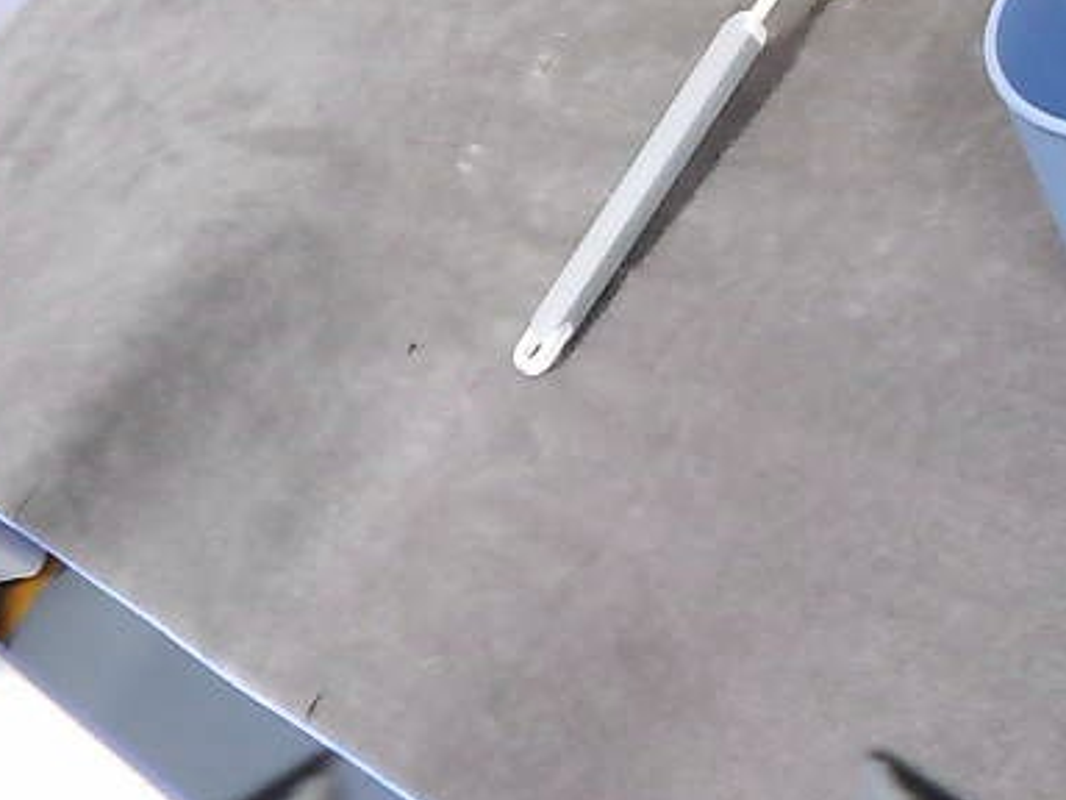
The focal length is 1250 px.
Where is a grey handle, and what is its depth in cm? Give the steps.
Pixel: (623, 218)
Opposite edges: (521, 371), (755, 16)
Size in pixels = √((755 - 521)² + (371 - 16)²) = 425 px
Actual size ≈ 16.7 cm
Distance from the camera = focal length · actual size / size in pixels = 1250 · 16.7 / 425 = 49.1 cm
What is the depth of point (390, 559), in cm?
48.4
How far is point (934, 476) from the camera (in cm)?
40.0
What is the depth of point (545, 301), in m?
0.50
